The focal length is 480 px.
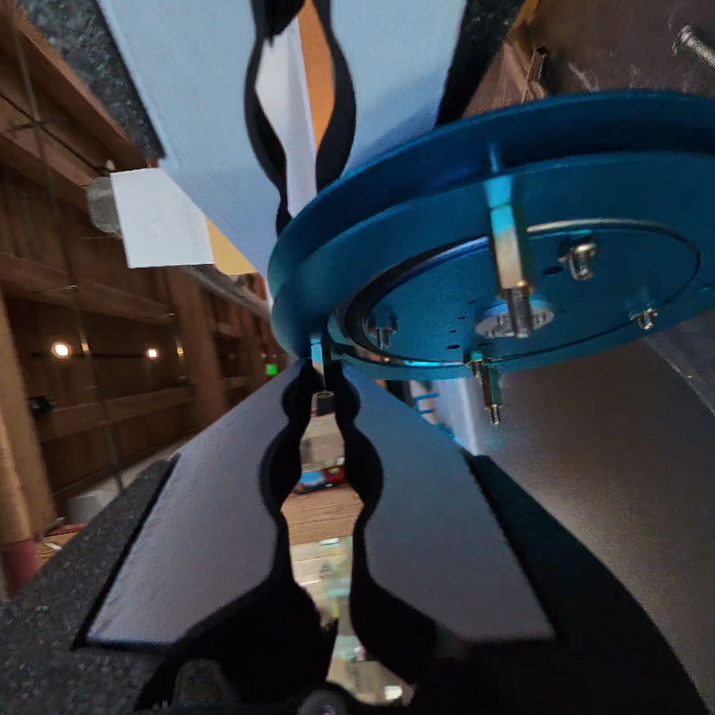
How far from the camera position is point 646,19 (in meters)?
0.15

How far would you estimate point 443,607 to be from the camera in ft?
0.21

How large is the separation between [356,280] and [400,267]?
1.1cm

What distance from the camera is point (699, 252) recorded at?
4.30 inches

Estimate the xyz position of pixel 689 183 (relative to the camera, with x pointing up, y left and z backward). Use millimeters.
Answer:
(28, -55, -88)

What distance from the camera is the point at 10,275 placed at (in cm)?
353.1

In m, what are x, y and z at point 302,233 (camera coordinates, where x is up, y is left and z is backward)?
(0.025, 0.013, -0.105)

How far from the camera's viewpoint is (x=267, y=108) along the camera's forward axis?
0.82 meters

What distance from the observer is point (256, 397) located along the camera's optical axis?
111 mm

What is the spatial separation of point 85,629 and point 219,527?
0.02 m

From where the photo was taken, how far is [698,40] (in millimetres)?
136

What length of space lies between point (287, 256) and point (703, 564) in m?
0.16

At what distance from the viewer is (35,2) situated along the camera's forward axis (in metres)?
0.08

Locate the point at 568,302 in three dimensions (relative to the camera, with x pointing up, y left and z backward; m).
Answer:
(0.013, -0.053, -0.129)

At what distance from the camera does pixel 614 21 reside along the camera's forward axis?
16.9 centimetres
